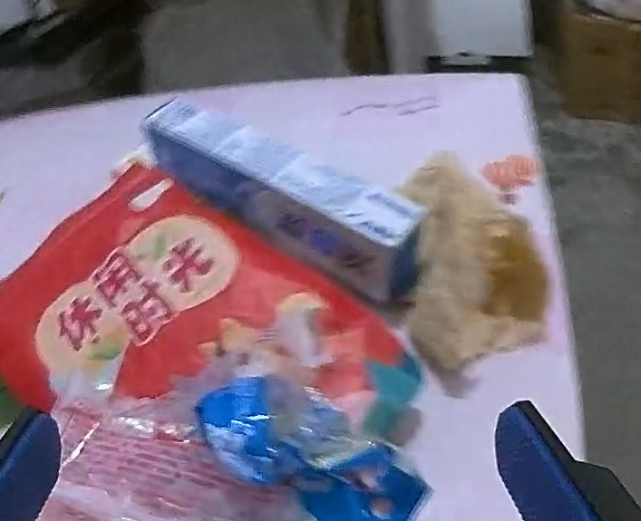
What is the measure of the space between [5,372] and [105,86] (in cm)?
110.6

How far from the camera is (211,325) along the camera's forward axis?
243 mm

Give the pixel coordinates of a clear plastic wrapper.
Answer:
(176, 483)

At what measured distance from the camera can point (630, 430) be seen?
69.9 cm

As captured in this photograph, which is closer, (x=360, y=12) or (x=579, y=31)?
(x=579, y=31)

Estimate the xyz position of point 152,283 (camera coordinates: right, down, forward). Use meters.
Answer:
(-0.078, 0.011, 0.255)

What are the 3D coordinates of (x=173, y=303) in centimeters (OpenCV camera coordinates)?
(-6.7, 1.9, 24.8)

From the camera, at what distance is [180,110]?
367 mm

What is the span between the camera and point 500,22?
4.825ft

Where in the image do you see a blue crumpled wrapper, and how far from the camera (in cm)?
(312, 456), 17.5 cm

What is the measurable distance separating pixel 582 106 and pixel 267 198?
1278 mm

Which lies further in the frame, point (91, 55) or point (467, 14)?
point (467, 14)

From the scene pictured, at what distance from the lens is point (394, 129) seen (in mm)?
457

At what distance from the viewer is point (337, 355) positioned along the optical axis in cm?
23.4

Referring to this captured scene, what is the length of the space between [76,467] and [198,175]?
0.707 ft

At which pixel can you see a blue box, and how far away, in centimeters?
(285, 202), 31.8 centimeters

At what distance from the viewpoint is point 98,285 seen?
256mm

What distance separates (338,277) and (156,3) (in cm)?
129.0

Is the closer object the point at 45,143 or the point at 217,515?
the point at 217,515

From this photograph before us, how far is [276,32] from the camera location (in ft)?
4.435

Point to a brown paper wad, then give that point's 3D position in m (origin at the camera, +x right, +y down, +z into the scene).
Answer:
(484, 274), at (0.079, 0.007, 0.262)

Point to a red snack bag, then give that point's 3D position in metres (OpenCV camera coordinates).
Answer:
(167,302), at (-0.070, 0.019, 0.249)
